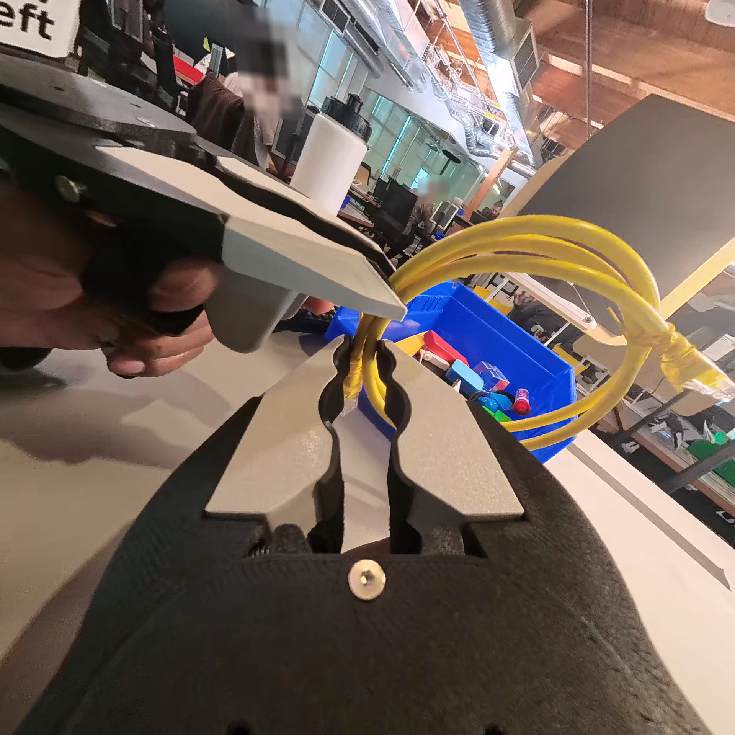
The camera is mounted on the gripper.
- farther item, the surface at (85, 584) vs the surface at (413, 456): the surface at (85, 584)
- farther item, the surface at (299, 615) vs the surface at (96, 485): the surface at (96, 485)
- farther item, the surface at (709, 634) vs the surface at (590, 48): the surface at (590, 48)
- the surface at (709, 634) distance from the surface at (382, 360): 0.450 m
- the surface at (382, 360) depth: 0.125 m
